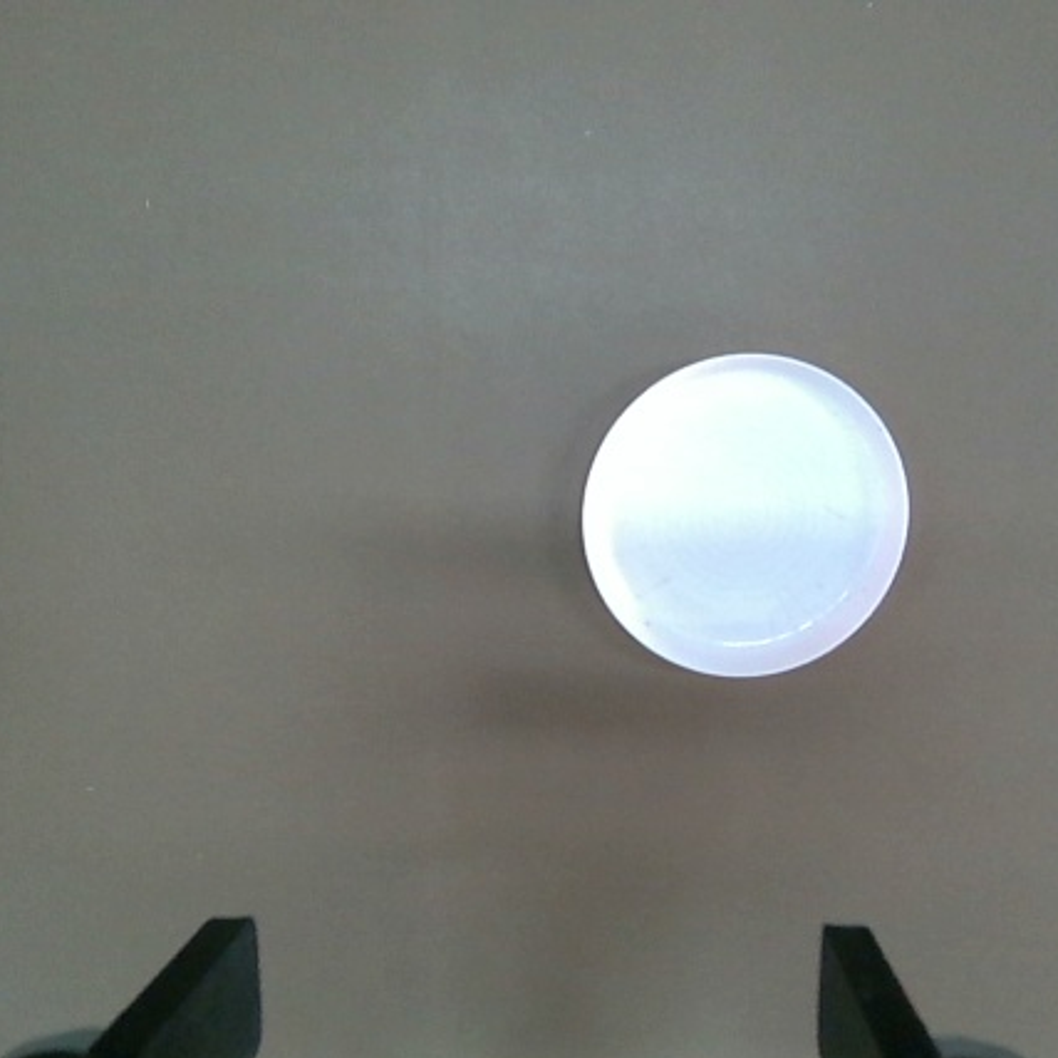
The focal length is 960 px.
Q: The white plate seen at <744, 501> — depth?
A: I'd estimate 0.553 m.
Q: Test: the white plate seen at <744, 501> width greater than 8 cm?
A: Yes
